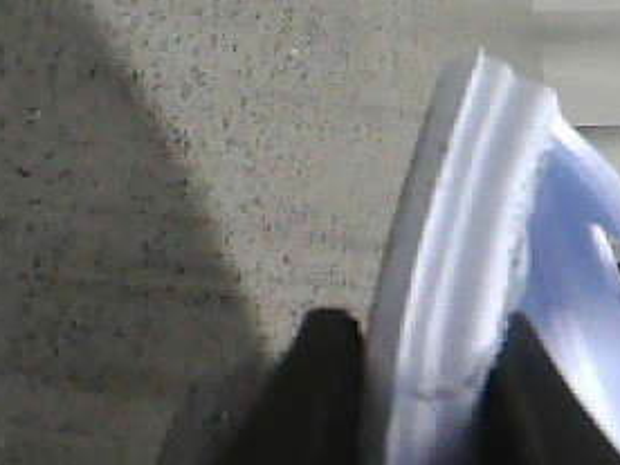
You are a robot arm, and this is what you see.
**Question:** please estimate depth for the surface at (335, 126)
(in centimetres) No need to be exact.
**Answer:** 39 centimetres.

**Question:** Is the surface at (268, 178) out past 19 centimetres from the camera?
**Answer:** Yes.

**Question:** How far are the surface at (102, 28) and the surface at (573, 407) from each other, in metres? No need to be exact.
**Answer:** 0.17 metres.

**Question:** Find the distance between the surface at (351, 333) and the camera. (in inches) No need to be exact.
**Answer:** 4 inches.

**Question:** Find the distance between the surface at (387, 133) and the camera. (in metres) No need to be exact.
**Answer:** 0.44 metres.

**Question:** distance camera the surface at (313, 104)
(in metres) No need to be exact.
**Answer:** 0.36 metres.

